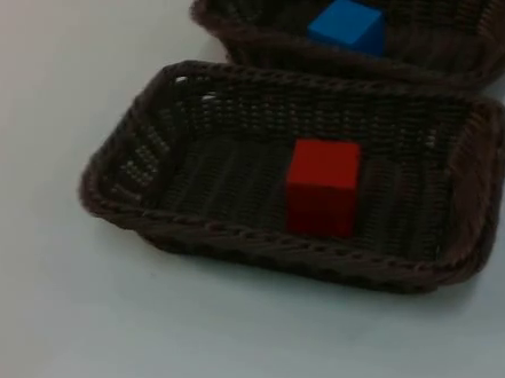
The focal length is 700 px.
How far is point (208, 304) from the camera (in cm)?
50.6
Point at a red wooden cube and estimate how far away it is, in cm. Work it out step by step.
Position in the image: (324, 168)
Opposite edges: (318, 235), (325, 141)
Apparent size = sqrt((325 - 318)**2 + (235 - 141)**2) = 94 px
Actual size ~ 6.9 cm
Depth = focal length * actual size / apparent size = 700 * 6.9 / 94 = 51.4 cm
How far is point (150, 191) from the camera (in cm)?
55.7
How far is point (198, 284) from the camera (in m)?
0.519
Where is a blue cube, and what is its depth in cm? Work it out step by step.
Position in the image: (352, 25)
Opposite edges: (318, 16), (384, 32)
Apparent size = sqrt((384 - 318)**2 + (32 - 16)**2) = 68 px
Actual size ~ 6.0 cm
Depth = focal length * actual size / apparent size = 700 * 6.0 / 68 = 61.8 cm
